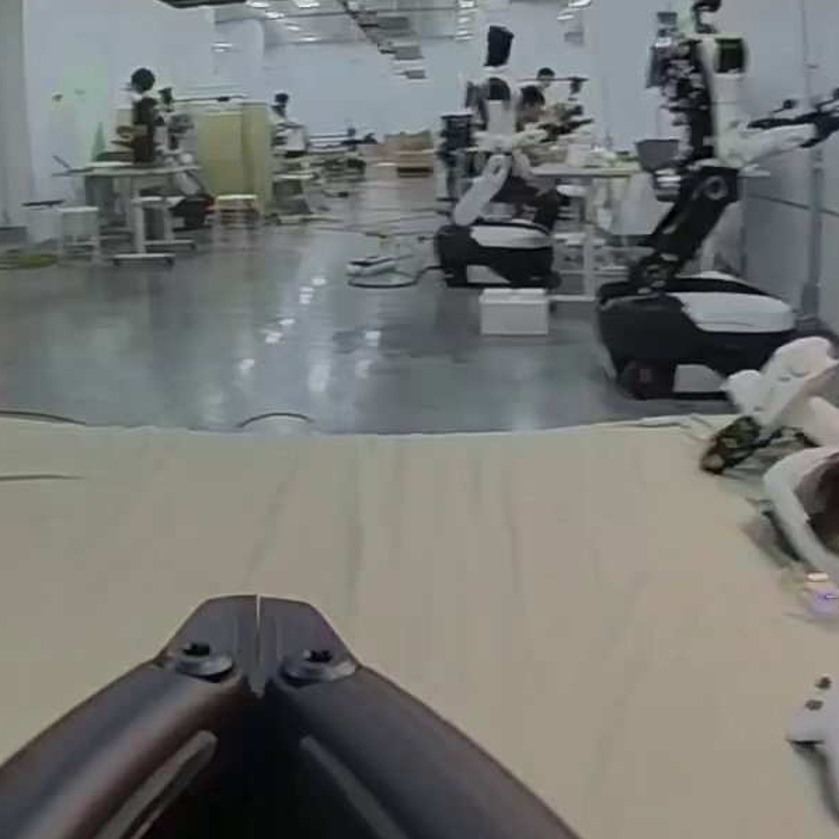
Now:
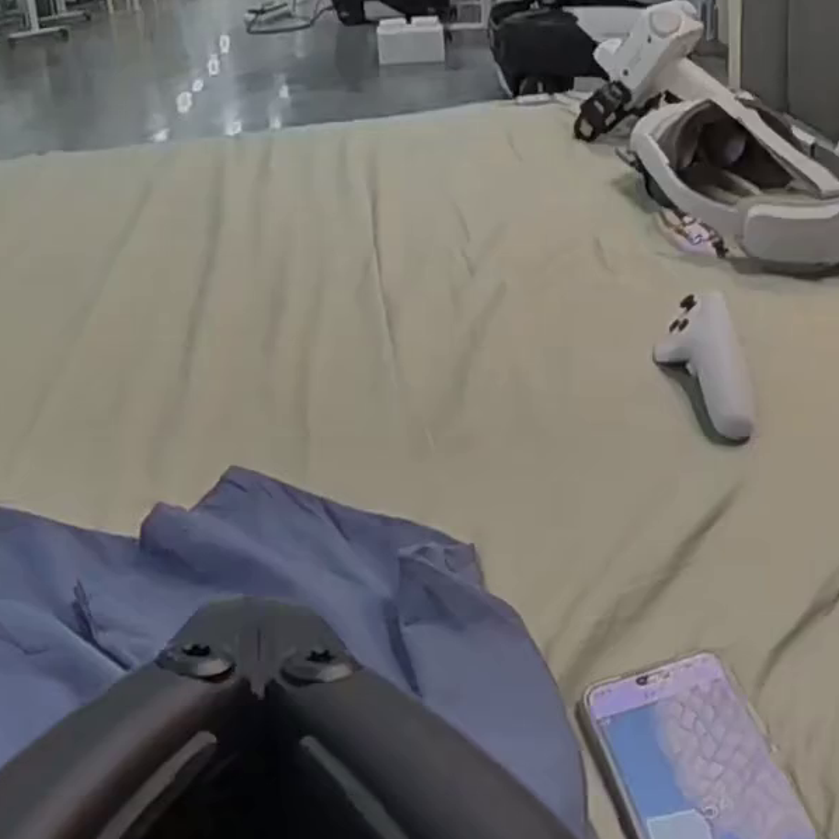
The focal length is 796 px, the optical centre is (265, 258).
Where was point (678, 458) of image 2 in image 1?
[806, 835]
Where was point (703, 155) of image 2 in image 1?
[834, 502]
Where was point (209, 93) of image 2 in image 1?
[299, 329]
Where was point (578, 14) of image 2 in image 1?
[685, 300]
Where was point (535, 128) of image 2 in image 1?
[662, 455]
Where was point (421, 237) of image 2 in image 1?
[561, 586]
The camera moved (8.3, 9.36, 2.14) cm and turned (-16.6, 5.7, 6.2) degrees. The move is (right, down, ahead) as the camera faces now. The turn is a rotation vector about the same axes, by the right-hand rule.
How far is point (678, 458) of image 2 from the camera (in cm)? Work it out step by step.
In image 1: (806, 835)
Lens distortion: too large to triangulate
Estimated depth ≈ 43.7 cm
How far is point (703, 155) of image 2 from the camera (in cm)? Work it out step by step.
In image 1: (834, 502)
Lens distortion: too large to triangulate
Estimated depth ≈ 77.9 cm
